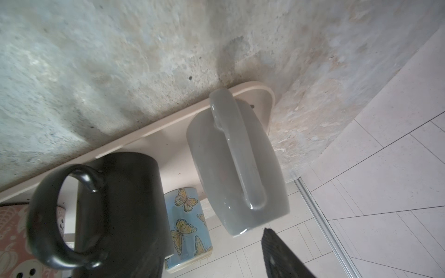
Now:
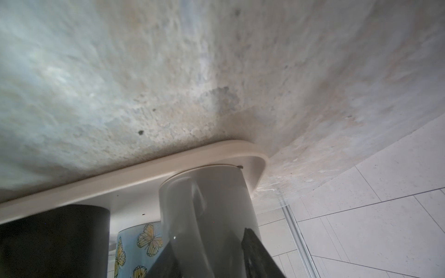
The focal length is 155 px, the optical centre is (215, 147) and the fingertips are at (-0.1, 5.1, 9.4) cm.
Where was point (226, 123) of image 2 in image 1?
[242, 68]
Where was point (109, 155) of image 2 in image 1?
[169, 100]
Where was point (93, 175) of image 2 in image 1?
[156, 120]
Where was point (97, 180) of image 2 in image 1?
[162, 119]
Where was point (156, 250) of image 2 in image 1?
[191, 207]
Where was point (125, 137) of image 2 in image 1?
[180, 82]
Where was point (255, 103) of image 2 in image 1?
[260, 48]
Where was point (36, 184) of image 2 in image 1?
[122, 130]
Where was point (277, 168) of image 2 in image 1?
[283, 119]
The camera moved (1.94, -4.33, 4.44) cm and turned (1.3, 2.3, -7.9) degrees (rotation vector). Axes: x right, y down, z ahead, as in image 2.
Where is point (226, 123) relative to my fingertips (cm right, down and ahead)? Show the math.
Match in image 1: (242, 68)
Lens distortion: small, but non-square pixels can throw off triangulation
Estimated depth ≈ 8.8 cm
Right of the camera = (x - centre x) * depth / focal length = (226 - 215) * 8.8 / 155 = 0.6 cm
Down from the camera = (y - centre y) * depth / focal length = (123 - 147) * 8.8 / 155 = -1.4 cm
From the fingertips = (right, down, depth) - fingertips = (0.6, -1.4, 8.8) - (-0.1, 5.1, 9.4) = (0.7, -6.5, -0.6) cm
Would closing now pinch that exact spot? no
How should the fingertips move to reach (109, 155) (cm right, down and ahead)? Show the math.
Match in image 1: (169, 100)
Lens distortion: small
With the camera's turn undone = (169, 100) rotated by (-1.3, -2.3, 7.9) degrees = (169, 97)
Disparity in x = 169 - 109 = 60 px
Pixels from centre = 169 - 215 = -46 px
Depth = (focal length * move right - pixels from centre * move ahead) / disparity = (155 * 1.94 - (-46) * 4.44) / 60 = (300.7 - (-204.24)) / 60 = 504.94 / 60 = 8.4 cm
Right of the camera = (x - centre x) * depth / focal length = (109 - 215) * 8.4 / 155 = -5.7 cm
Down from the camera = (y - centre y) * depth / focal length = (155 - 147) * 8.4 / 155 = 0.4 cm
From the fingertips = (right, down, depth) - fingertips = (-5.7, 0.4, 8.4) - (-0.1, 5.1, 9.4) = (-5.6, -4.7, -1.0) cm
Would closing now pinch that exact spot? no
